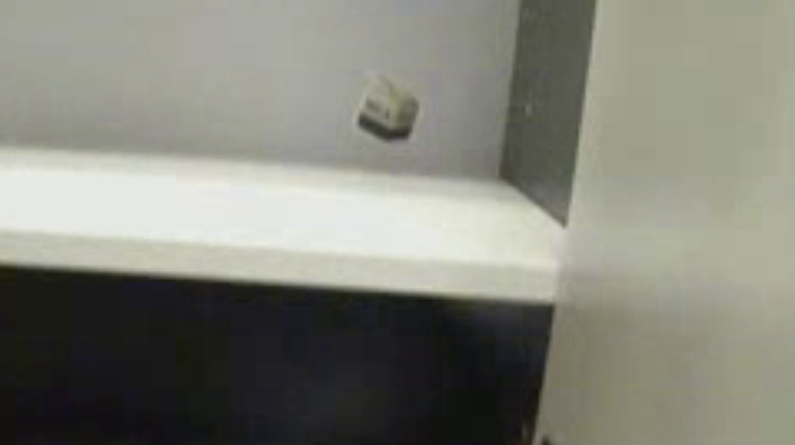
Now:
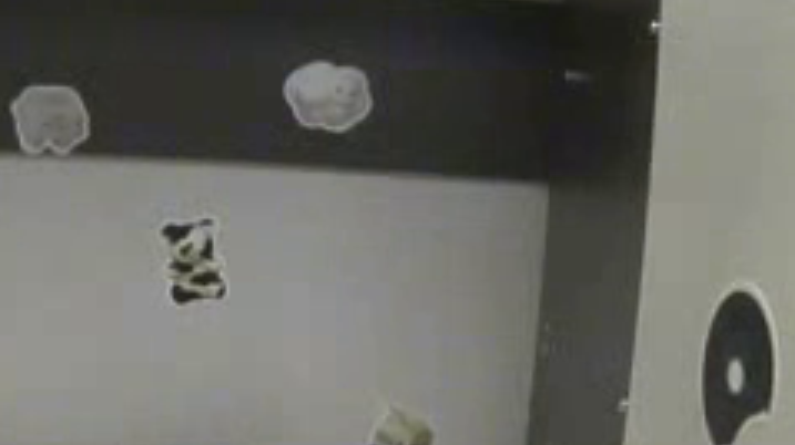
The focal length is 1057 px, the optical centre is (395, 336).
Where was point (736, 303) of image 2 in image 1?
out of view
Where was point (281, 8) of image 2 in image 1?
out of view
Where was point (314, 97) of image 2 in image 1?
out of view
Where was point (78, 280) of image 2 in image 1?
out of view
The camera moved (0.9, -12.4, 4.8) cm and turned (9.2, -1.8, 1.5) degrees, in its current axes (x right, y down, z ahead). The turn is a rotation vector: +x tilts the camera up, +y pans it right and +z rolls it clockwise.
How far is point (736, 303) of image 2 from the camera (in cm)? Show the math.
Match in image 1: out of view, so can't triangulate
Depth ≈ 26.5 cm
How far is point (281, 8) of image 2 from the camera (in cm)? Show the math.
Match in image 1: out of view, so can't triangulate
Depth ≈ 61.0 cm
